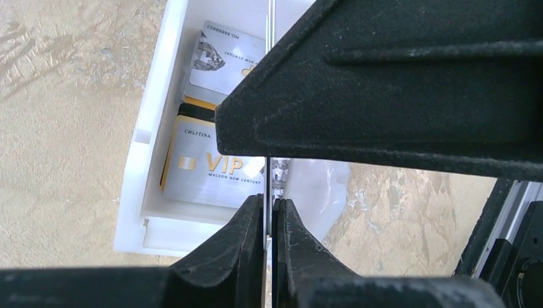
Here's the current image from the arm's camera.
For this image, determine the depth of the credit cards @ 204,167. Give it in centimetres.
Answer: 23.5 centimetres.
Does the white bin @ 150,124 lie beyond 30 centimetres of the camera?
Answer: No.
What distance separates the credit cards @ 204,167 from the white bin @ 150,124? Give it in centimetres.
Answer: 7.6 centimetres.
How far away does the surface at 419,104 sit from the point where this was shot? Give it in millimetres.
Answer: 73 millimetres.
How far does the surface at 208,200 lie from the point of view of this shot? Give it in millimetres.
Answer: 237 millimetres.
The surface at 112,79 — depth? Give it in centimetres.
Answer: 24.0 centimetres.
